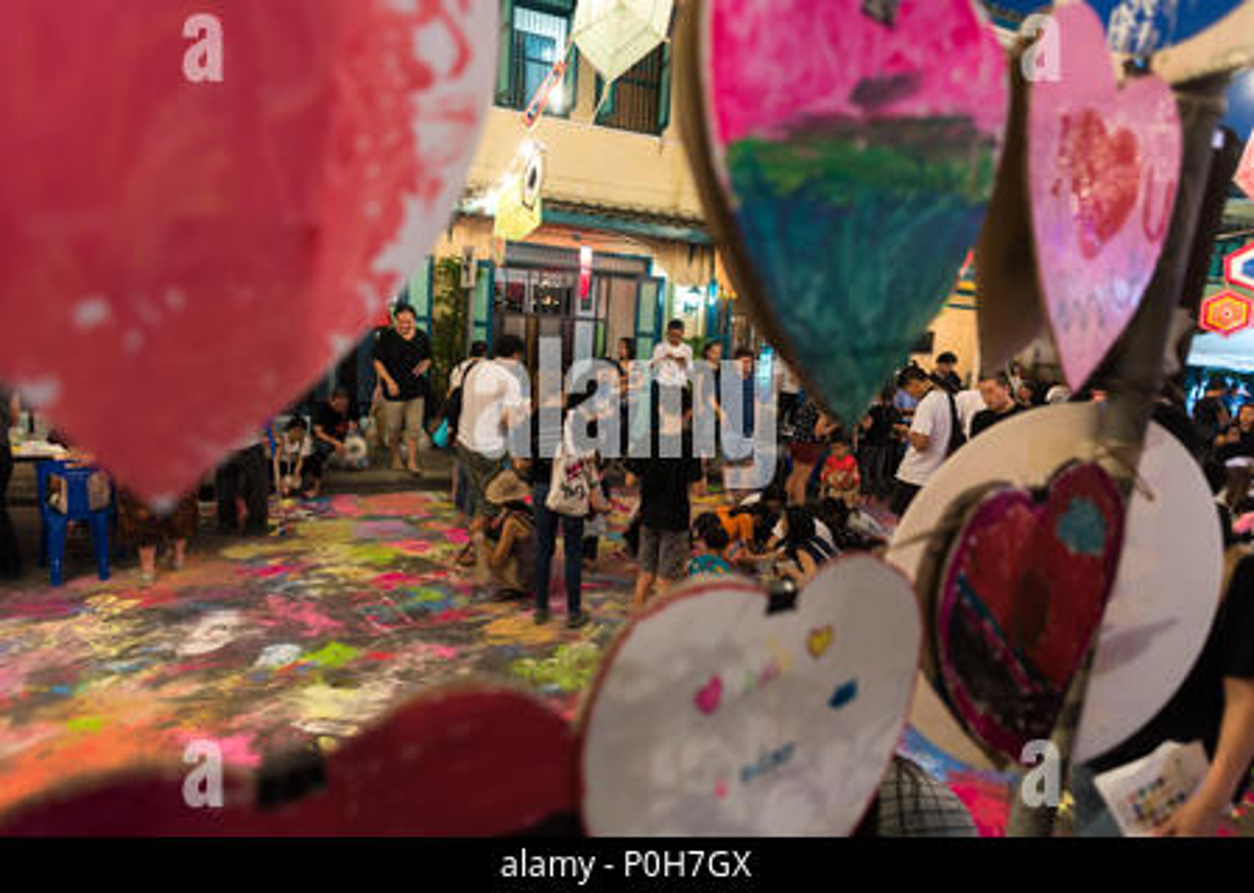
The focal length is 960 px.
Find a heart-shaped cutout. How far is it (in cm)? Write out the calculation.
Pixel: (761, 715)
Edges: (585, 785), (920, 632)
Size in pixels = √((920 - 585)² + (785 - 632)²) = 368 px
Physical size ≈ 22.9 cm
Depth = focal length × physical size / size in pixels = 960 × 22.9 / 368 = 59.7 cm
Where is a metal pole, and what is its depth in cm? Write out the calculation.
Pixel: (1140, 383)
Edges: (1034, 835), (1213, 82)
Size in pixels = √((1213 - 1034)² + (835 - 82)²) = 774 px
Physical size ≈ 59.3 cm
Depth = focal length × physical size / size in pixels = 960 × 59.3 / 774 = 73.6 cm
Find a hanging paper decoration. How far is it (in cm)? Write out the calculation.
Pixel: (1140, 587)
Edges: (990, 431), (1174, 690)
Size in pixels = √((1174 - 990)² + (690 - 431)²) = 318 px
Physical size ≈ 25.0 cm
Depth = focal length × physical size / size in pixels = 960 × 25.0 / 318 = 75.5 cm
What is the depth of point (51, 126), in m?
0.443
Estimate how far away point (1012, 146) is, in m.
0.639
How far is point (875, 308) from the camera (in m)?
0.606
